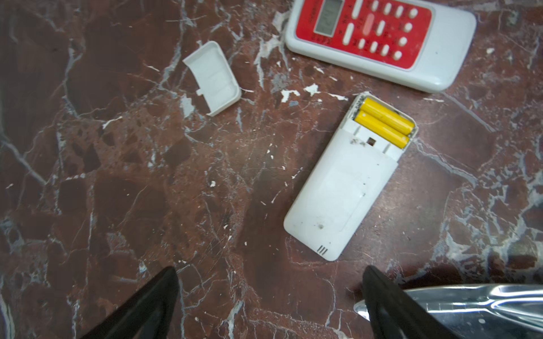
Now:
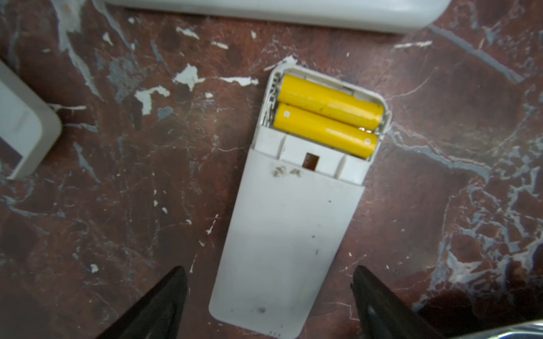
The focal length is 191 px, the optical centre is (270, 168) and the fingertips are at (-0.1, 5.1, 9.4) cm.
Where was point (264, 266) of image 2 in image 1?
[330, 195]
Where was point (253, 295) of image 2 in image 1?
[318, 214]
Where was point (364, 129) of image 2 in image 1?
[402, 133]
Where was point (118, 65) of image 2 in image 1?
[278, 76]
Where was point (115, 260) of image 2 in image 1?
[228, 181]
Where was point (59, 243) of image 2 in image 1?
[200, 162]
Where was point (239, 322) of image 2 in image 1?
[302, 234]
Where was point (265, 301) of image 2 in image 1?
[325, 220]
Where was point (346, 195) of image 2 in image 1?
[388, 163]
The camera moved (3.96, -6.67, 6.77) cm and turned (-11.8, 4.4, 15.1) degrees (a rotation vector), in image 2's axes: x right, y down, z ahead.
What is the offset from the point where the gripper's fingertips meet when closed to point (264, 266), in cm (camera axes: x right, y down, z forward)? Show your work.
Match in image 1: (330, 195)
Lens distortion: small
Corrected for the turn = (330, 195) rotated by (11.8, -4.4, -15.1) degrees = (314, 141)
Parallax in y = 141 - 266 = -125 px
Pixels from centre = 141 - 168 = -27 px
Depth = (focal length * move down - pixels from centre * move ahead) / parallax = (191 * (-6.67) - (-27) * 6.77) / (-125) = (-1273.97 - (-182.79)) / (-125) = -1091.18 / (-125) = 8.7 cm
Right of the camera ≈ -0.3 cm
Down from the camera ≈ 4.2 cm
From the fingertips = (right, down, depth) - fingertips = (-0.3, 4.2, 8.7) - (-0.1, 5.1, 9.4) = (-0.2, -0.9, -0.7) cm
Between the fingers? maybe
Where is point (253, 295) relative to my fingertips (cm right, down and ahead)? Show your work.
Match in image 1: (318, 214)
Lens distortion: small
Corrected for the turn = (318, 214) rotated by (11.8, -4.4, -15.1) degrees = (307, 162)
Parallax in y = 162 - 295 = -133 px
Pixels from centre = 162 - 168 = -6 px
Depth = (focal length * move down - pixels from centre * move ahead) / parallax = (191 * (-6.67) - (-6) * 6.77) / (-133) = (-1273.97 - (-40.62)) / (-133) = -1233.35 / (-133) = 9.3 cm
Right of the camera ≈ -0.8 cm
Down from the camera ≈ 5.7 cm
From the fingertips = (right, down, depth) - fingertips = (-0.8, 5.7, 9.3) - (-0.1, 5.1, 9.4) = (-0.7, 0.6, -0.1) cm
Between the fingers? yes
